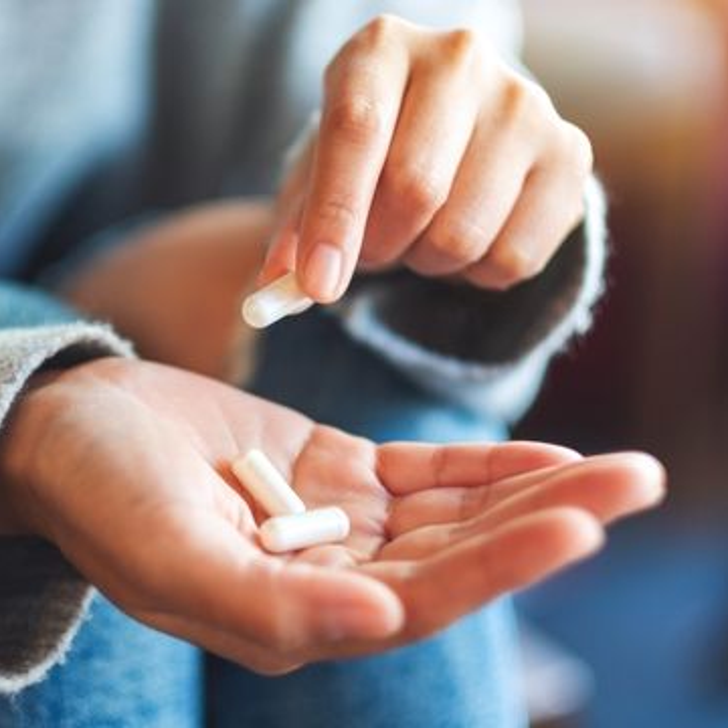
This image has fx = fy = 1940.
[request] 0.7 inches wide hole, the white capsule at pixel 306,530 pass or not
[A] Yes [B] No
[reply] A
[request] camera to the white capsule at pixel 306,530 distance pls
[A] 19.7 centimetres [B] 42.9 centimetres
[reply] B
